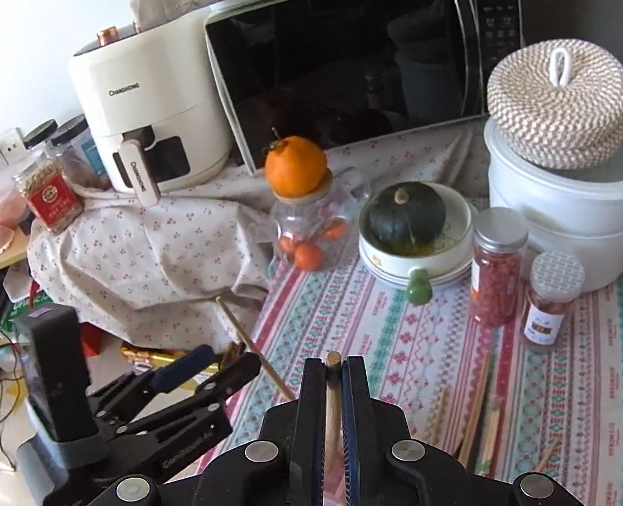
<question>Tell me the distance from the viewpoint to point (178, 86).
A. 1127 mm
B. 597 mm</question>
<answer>B</answer>
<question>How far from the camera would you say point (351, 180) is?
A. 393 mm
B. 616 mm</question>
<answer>B</answer>
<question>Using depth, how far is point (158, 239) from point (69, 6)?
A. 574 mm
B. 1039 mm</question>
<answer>A</answer>
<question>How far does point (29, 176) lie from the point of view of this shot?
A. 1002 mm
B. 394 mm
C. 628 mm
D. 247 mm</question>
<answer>C</answer>
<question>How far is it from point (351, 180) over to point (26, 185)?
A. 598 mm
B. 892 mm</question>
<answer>A</answer>
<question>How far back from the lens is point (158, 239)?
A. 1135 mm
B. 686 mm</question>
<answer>B</answer>
